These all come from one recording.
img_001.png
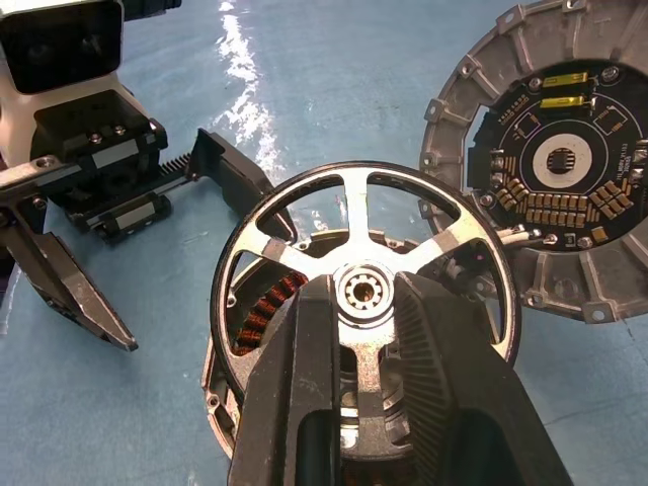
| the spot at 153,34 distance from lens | 37.2 centimetres |
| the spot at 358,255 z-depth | 11.2 centimetres |
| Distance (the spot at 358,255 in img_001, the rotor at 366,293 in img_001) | 1.2 centimetres |
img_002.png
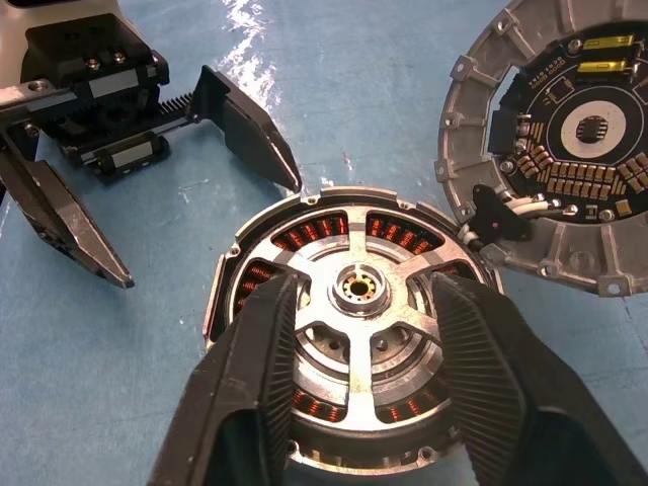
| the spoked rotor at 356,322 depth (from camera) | 12.3 centimetres |
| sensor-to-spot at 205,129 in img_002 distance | 22.4 centimetres |
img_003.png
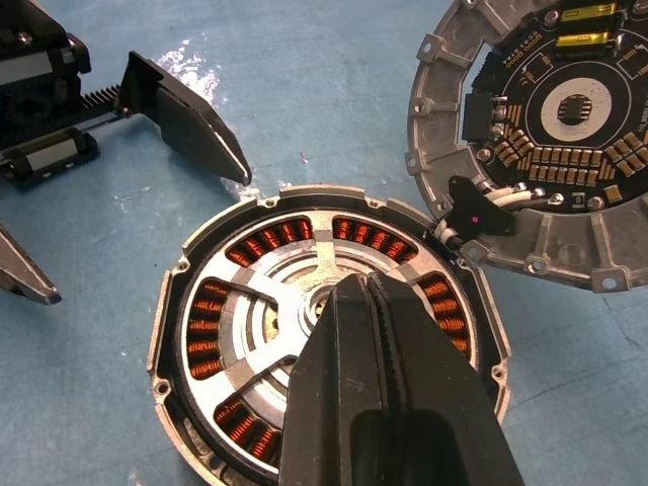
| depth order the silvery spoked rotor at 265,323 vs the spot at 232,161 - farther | the spot at 232,161 |
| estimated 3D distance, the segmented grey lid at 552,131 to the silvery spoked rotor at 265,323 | 9.6 centimetres |
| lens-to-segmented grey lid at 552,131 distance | 11.0 centimetres |
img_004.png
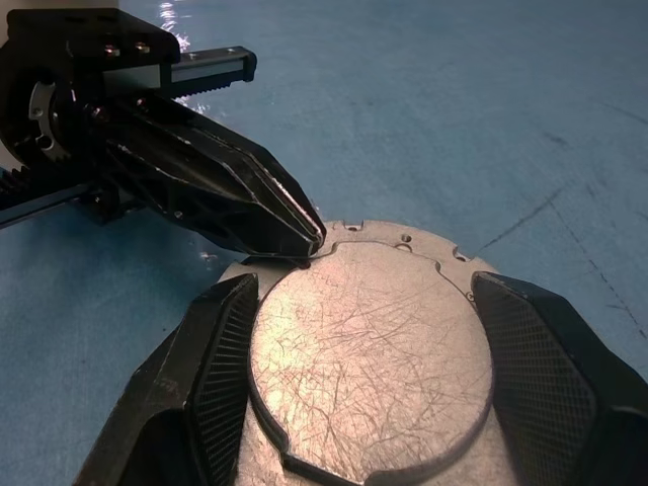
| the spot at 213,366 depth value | 6.9 centimetres |
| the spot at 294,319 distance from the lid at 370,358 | 2.0 centimetres |
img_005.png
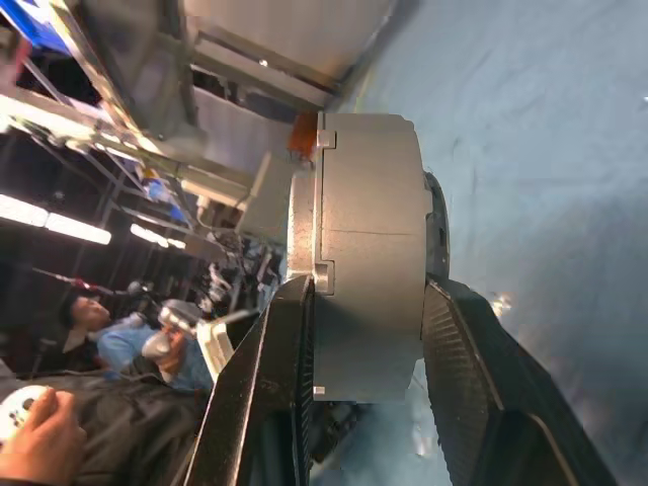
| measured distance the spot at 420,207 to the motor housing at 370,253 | 1.7 centimetres |
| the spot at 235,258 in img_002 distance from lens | 14.2 centimetres |
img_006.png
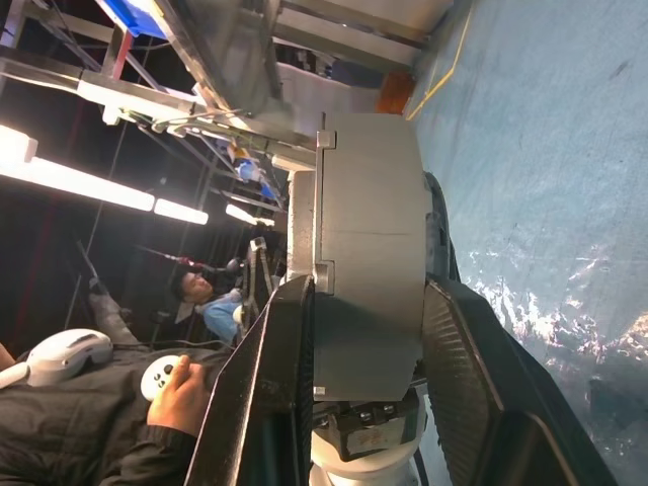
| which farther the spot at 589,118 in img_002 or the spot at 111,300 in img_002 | the spot at 111,300 in img_002 |
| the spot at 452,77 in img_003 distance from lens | 12.2 centimetres |
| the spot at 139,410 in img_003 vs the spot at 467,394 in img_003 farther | the spot at 139,410 in img_003 |
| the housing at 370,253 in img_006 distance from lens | 9.2 centimetres |
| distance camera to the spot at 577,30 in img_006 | 27.4 centimetres |
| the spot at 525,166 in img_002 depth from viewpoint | 12.9 centimetres |
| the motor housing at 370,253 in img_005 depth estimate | 9.2 centimetres |
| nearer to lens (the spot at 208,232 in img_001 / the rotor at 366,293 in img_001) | the rotor at 366,293 in img_001 |
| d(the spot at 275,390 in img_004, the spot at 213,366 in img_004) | 1.9 centimetres |
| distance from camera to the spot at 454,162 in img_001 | 14.2 centimetres |
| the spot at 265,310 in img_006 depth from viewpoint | 7.9 centimetres |
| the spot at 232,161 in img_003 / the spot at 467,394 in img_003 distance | 12.5 centimetres |
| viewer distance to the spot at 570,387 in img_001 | 15.0 centimetres |
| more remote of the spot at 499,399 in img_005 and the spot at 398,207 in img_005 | the spot at 398,207 in img_005 |
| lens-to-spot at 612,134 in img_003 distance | 10.2 centimetres |
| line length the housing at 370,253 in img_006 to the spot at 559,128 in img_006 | 23.7 centimetres |
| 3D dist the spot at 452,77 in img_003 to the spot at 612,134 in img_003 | 4.6 centimetres |
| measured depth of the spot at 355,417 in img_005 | 27.9 centimetres |
